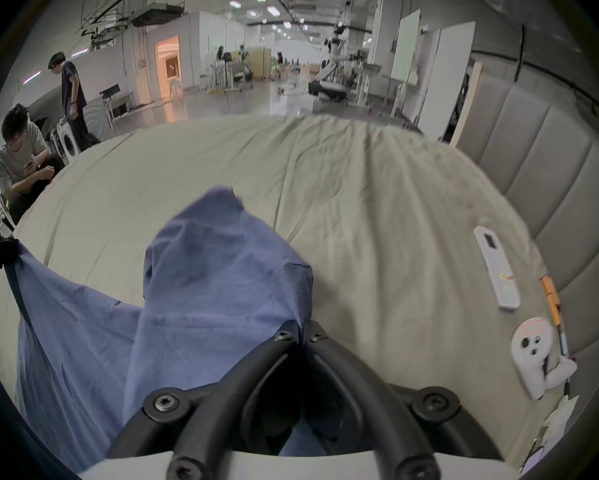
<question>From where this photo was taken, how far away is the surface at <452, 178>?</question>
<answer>34.9 centimetres.</answer>
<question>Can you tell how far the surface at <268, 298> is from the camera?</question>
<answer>14.8 centimetres.</answer>
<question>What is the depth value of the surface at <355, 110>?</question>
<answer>263.3 centimetres.</answer>
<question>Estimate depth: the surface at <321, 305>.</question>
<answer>16.8 centimetres.</answer>
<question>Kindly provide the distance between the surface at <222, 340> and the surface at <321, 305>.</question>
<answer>9.0 centimetres.</answer>
